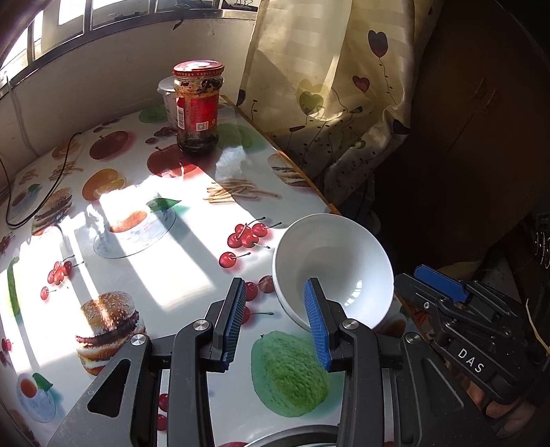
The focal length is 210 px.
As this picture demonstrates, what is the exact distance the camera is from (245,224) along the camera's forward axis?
24.4cm

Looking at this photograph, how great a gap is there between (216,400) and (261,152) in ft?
1.076

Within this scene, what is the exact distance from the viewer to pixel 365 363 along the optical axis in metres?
0.053

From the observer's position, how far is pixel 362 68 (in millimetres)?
381

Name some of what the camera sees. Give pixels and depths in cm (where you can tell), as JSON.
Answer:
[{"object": "white tub", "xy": [166, 98], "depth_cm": 27.1}, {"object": "red-labelled jar", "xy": [198, 105], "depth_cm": 23.0}, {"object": "curtain", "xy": [327, 84], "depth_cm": 33.2}, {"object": "black cable", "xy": [53, 187]}, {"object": "fruit-print table", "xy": [153, 261], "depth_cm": 19.3}]

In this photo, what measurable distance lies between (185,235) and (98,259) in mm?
112

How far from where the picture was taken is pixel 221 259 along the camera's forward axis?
0.213 m

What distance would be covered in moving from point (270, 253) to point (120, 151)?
30.1cm

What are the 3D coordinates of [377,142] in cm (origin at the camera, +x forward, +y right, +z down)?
(42.7, 23.7, -18.9)

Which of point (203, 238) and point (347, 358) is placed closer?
point (347, 358)

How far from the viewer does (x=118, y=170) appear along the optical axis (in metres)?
0.250

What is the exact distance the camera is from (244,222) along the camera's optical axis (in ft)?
0.802

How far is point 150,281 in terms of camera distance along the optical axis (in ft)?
0.594

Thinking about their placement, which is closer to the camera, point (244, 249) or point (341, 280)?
point (341, 280)

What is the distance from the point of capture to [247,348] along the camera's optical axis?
168 millimetres

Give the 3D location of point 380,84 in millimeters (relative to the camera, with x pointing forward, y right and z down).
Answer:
(381, 249, -331)

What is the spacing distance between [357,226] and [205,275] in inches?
6.19

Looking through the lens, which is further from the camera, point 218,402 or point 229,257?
point 229,257
